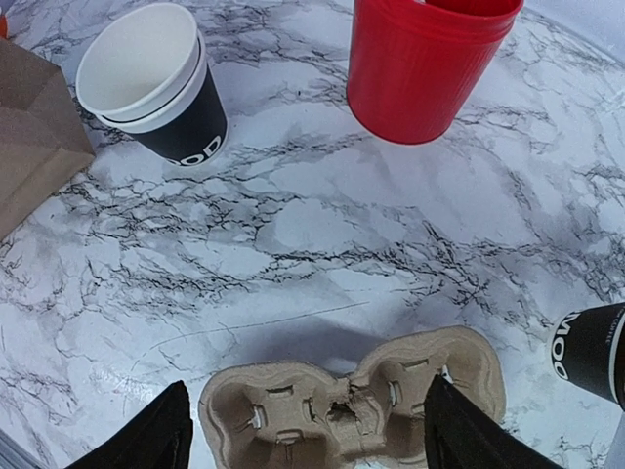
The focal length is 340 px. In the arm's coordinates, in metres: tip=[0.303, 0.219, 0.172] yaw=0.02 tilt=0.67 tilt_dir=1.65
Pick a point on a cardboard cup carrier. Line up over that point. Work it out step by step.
Cardboard cup carrier: at (352, 410)
Where the gripper would land: (315, 343)
Error right in the picture ≈ 0.024 m
Error up in the picture ≈ -0.042 m
Picture right, in the arm's axes = (cos(yaw), sin(yaw)) = (cos(0.02), sin(0.02)) = (1.000, 0.020)
Picture up, in the arm's axes = (-sin(yaw), cos(yaw)) = (-0.020, 1.000)
Move = error right × picture right + error up × picture up = 0.024 × (1.000, 0.020) + (-0.042) × (-0.020, 1.000) = (0.025, -0.042) m
Target = tip + move = (0.303, 0.219) + (0.025, -0.042) = (0.328, 0.177) m
Length of the move = √(0.025² + (-0.042)²) = 0.049 m
Lined up to begin with (within 0.02 m)? 0.049 ≥ 0.02, so no
